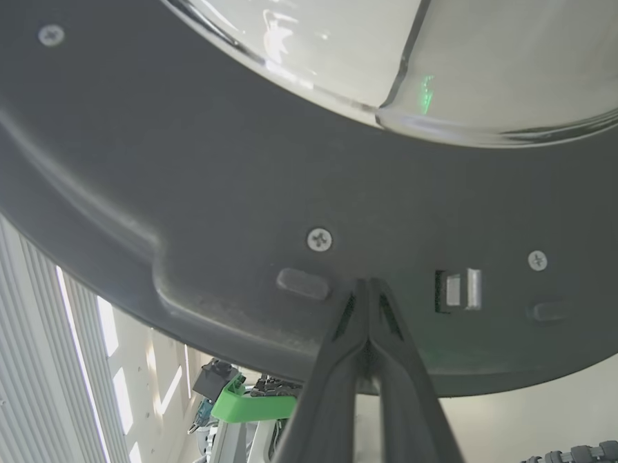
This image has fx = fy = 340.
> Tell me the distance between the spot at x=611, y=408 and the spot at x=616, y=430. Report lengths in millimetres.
28 millimetres or so.
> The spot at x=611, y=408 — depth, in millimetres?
Somewhere near 399 millimetres.
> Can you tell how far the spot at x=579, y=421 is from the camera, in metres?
I'd estimate 0.439 metres.
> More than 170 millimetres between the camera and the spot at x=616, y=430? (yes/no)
Yes
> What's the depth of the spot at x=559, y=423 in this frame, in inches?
Its depth is about 18.5 inches.
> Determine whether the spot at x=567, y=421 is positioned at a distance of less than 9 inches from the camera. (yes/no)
No
